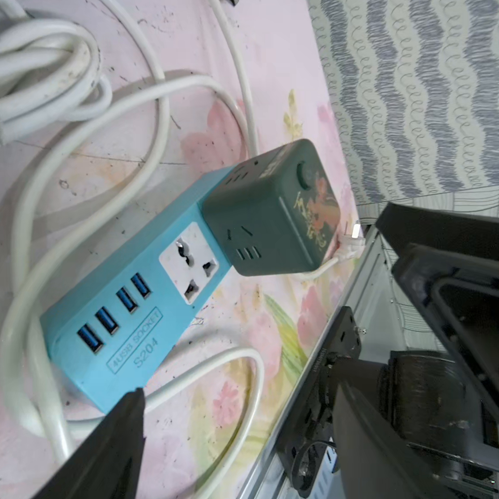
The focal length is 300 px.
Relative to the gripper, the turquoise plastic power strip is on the left.
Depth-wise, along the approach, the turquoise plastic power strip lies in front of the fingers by 5 cm.
